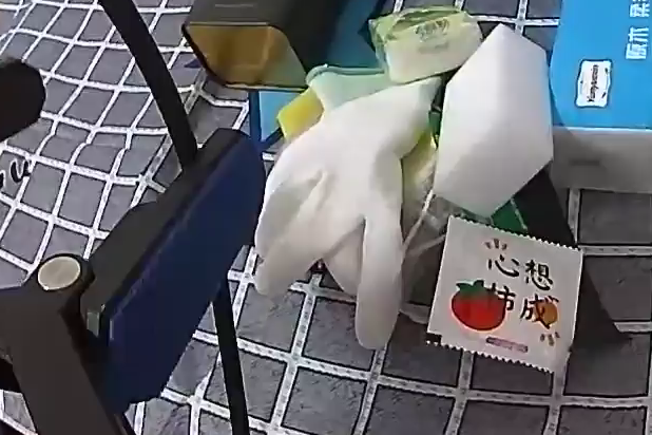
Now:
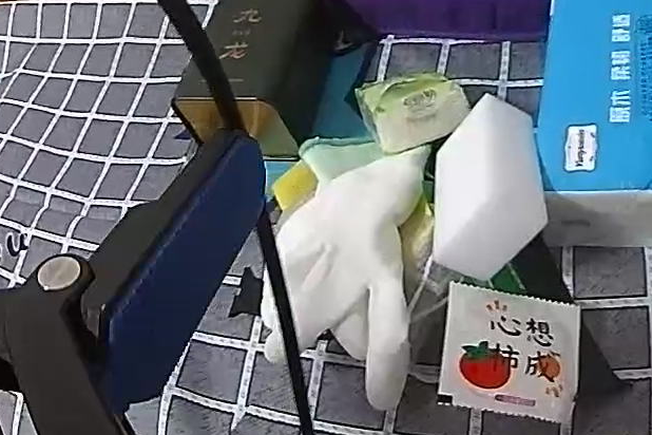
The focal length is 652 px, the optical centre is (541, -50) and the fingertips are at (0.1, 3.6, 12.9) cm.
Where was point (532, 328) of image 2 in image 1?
[531, 270]
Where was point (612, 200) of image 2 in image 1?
[623, 138]
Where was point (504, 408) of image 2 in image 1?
[496, 352]
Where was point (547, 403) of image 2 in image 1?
[540, 350]
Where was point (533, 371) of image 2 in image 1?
[528, 315]
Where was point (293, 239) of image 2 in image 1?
[291, 166]
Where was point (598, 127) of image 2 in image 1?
[613, 63]
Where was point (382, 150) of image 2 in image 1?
[390, 80]
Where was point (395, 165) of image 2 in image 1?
[402, 95]
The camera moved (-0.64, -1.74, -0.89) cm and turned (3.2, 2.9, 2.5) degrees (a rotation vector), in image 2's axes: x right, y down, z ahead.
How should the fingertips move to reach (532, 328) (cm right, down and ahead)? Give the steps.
Same point in image 1: (531, 270)
Lens distortion: too large to triangulate
Depth ~ 25.7 cm
Right of the camera ~ -0.4 cm
Down from the camera ~ 17.0 cm
From the fingertips = (right, down, depth) - fingertips = (-0.4, 17.0, 25.7) - (0.1, 3.6, 12.9) = (-0.5, 13.4, 12.8) cm
Is that point where the fingertips would close? no
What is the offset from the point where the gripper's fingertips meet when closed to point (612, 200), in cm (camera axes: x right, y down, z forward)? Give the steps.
Same point in image 1: (623, 138)
Lens distortion: too large to triangulate
Depth ~ 28.7 cm
Right of the camera ~ 3.3 cm
Down from the camera ~ 11.6 cm
From the fingertips = (right, down, depth) - fingertips = (3.3, 11.6, 28.7) - (0.1, 3.6, 12.9) = (3.2, 8.0, 15.8) cm
Is that point where the fingertips would close? no
